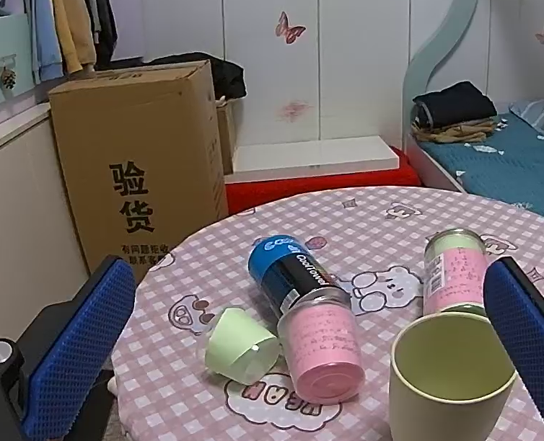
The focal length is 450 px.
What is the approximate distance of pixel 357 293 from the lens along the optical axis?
0.465m

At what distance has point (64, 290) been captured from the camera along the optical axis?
3.946ft

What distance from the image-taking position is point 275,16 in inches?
64.57

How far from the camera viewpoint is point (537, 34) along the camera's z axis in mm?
1660

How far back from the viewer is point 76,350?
0.284ft

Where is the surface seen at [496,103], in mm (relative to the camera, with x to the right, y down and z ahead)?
(1046, -516, 1821)

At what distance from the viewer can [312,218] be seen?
2.038ft

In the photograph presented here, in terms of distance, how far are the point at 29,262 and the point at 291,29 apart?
130.6 centimetres

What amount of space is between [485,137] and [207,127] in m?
1.108

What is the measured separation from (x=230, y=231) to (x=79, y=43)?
3.312 feet

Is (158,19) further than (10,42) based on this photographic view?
Yes

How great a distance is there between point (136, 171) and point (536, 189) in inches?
46.54

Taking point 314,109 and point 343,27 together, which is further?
point 314,109

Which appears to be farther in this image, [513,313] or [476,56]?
[476,56]

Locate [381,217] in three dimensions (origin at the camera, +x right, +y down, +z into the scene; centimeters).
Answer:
(15.1, -0.1, 60.3)

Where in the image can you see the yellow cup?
(445,393)

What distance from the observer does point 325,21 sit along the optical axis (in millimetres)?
1653

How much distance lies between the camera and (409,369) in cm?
27.3
